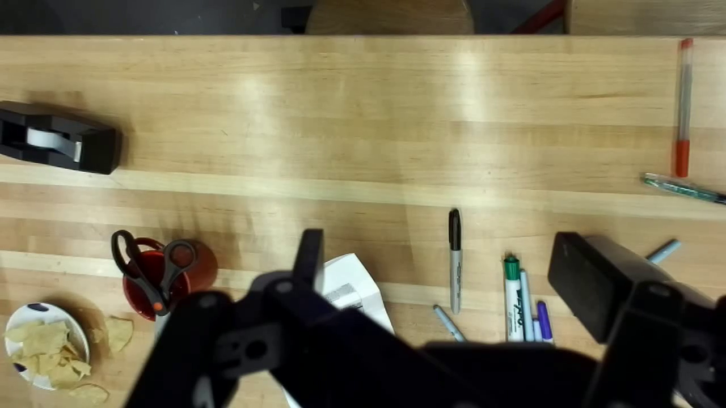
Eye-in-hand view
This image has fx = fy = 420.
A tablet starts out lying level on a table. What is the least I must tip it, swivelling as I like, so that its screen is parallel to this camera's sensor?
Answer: 11 degrees
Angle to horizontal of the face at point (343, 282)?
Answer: 31 degrees
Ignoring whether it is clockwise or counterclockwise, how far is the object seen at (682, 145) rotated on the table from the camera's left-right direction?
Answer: 88 degrees
